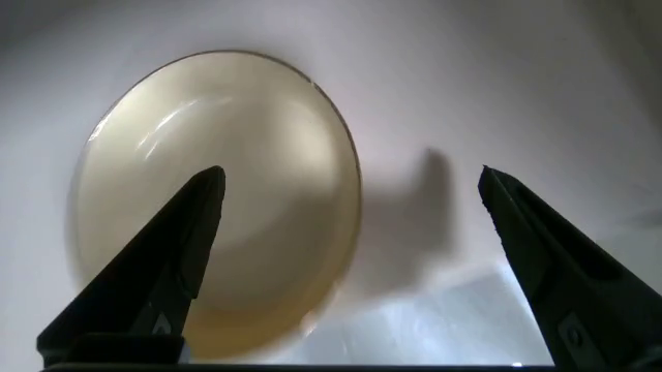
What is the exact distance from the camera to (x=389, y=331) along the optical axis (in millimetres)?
555

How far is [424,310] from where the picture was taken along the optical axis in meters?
0.549

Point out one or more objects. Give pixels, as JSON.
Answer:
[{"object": "dish", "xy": [264, 176]}]

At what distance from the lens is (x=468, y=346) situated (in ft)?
1.735

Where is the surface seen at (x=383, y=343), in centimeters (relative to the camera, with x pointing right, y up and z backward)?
(8.8, -26.0, -55.4)

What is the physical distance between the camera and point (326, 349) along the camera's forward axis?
569 millimetres

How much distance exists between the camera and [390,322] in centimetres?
55.6

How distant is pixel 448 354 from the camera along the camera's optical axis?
53.3cm

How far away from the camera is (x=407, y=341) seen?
1.795 ft

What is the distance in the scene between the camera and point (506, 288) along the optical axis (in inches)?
20.86
